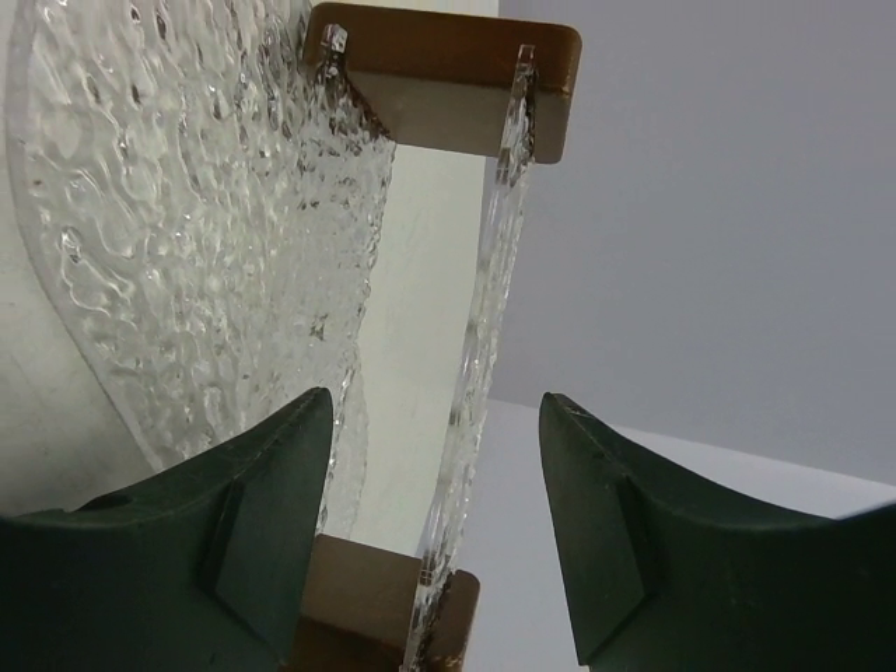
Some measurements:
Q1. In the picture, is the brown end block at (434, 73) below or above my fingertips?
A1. The brown end block at (434, 73) appears above the fingertips in the picture.

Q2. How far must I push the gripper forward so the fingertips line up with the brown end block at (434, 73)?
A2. Still 76 mm.

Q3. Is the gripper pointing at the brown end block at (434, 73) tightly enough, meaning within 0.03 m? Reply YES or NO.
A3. NO

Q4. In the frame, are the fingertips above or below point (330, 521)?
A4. In the frame, the fingertips are above point (330, 521).

